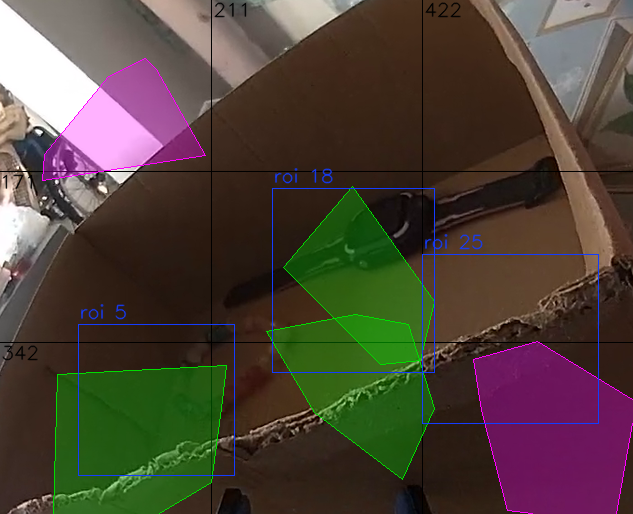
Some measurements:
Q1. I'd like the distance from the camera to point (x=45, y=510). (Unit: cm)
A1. 14.1

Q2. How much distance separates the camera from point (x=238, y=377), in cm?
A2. 29.9

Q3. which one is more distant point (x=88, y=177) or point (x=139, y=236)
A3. point (x=88, y=177)

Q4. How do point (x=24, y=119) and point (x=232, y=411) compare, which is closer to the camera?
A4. point (x=232, y=411)

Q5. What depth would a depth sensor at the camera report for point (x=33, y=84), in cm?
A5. 173.6

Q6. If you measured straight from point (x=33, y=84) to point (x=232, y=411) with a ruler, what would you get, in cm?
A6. 187.6

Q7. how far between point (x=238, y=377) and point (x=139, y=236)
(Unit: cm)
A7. 12.0

